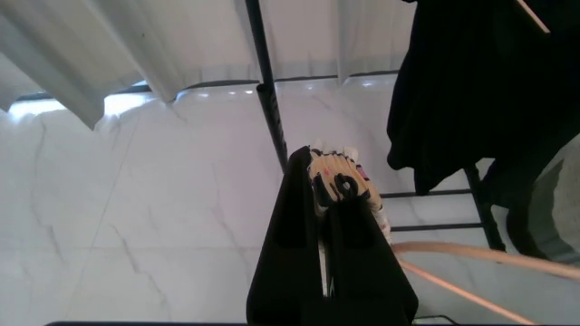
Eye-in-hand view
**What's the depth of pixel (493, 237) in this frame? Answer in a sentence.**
That's 108.8 cm.

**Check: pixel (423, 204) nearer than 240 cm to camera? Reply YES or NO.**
YES

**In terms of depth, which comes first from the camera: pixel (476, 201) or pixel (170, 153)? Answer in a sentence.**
Pixel (476, 201) is the nearer one.

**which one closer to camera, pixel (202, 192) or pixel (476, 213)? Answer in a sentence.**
Pixel (476, 213) is in front.

